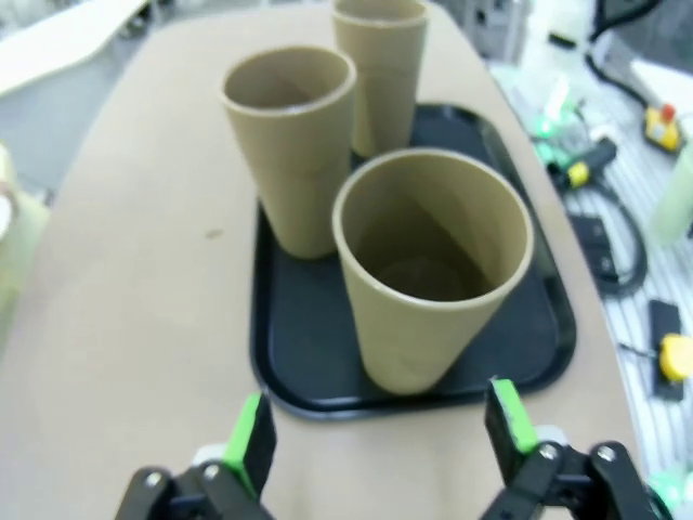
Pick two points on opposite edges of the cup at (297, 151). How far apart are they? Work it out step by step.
Real span: about 7.2 cm
Opposite edges: (240, 148), (349, 155)
Apparent span = sqrt((349 - 240)^2 + (155 - 148)^2) = 109 px
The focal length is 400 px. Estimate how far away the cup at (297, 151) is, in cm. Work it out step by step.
Distance = focal length * real span / apparent span = 400 * 7.2 / 109 = 26.4 cm
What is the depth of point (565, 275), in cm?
32.9
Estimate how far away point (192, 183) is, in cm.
40.4
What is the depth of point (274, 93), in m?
0.272
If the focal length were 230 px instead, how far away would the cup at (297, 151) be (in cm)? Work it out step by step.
Distance = focal length * real span / apparent span = 230 * 7.2 / 109 = 15.2 cm
